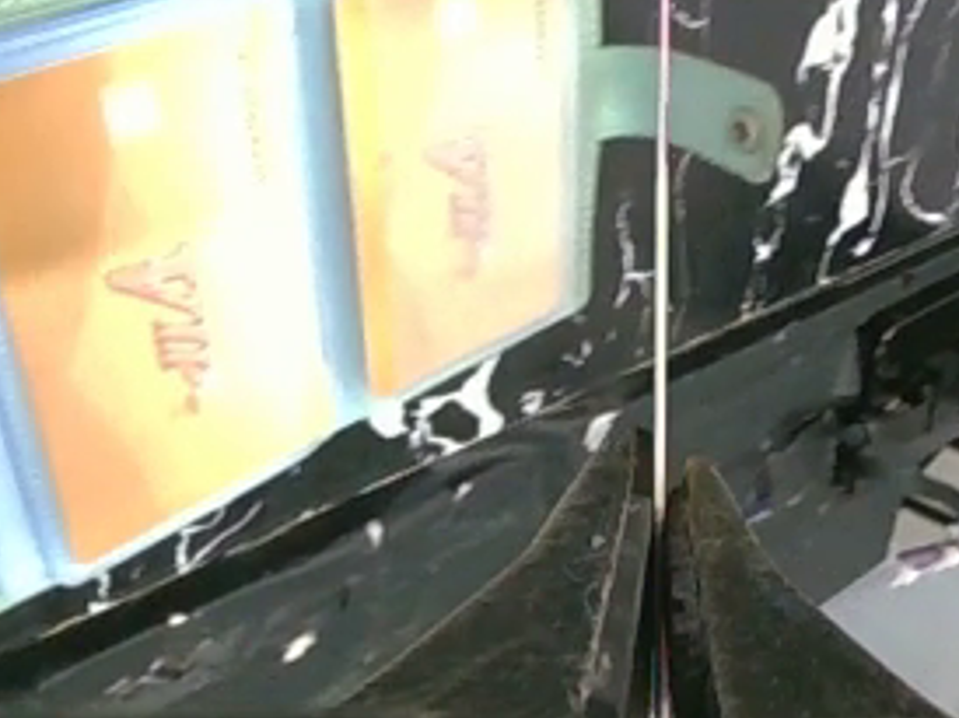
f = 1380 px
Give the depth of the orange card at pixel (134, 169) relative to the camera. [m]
0.216 m

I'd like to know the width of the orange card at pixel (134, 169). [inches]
2.1 in

